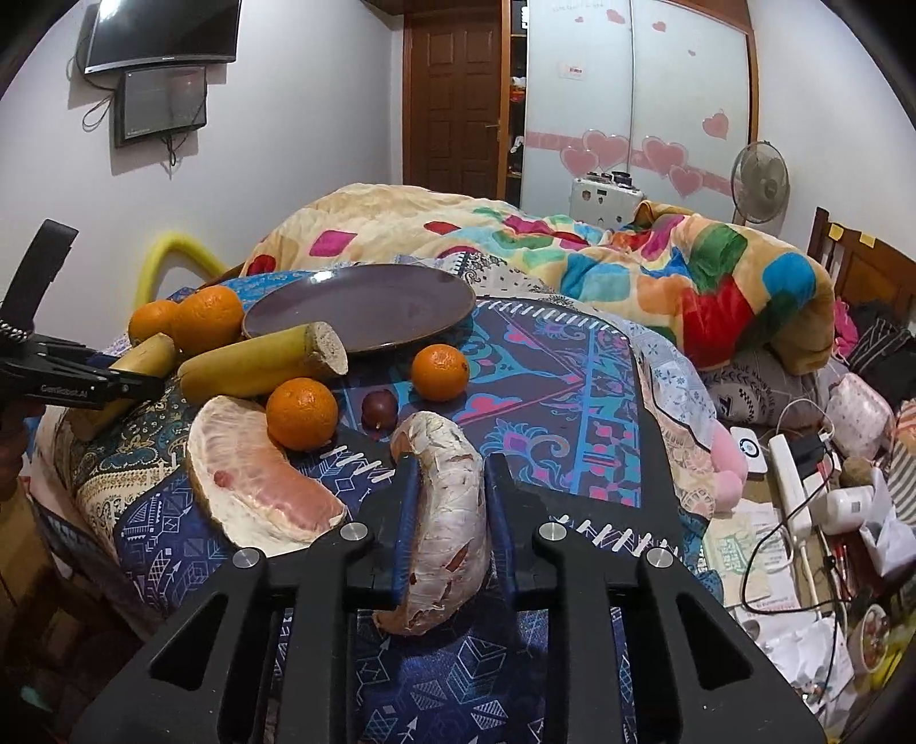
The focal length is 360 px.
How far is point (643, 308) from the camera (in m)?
0.469
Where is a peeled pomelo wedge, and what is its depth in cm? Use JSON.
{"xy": [450, 518], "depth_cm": 9.6}
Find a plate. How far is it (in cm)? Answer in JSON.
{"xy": [360, 309], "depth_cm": 30.1}
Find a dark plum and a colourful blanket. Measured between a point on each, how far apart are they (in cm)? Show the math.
Dark plum: pixel (378, 408), depth ≈ 18.2 cm
Colourful blanket: pixel (630, 268), depth ≈ 55.5 cm
Gap across the image ≈ 42.2 cm
Depth gap = 55.5 - 18.2 = 37.3 cm
Distance = √(gap across the image² + depth gap²) = √(42.2² + 37.3²) = 56.3 cm
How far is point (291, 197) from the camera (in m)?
1.586
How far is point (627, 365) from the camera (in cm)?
24.0
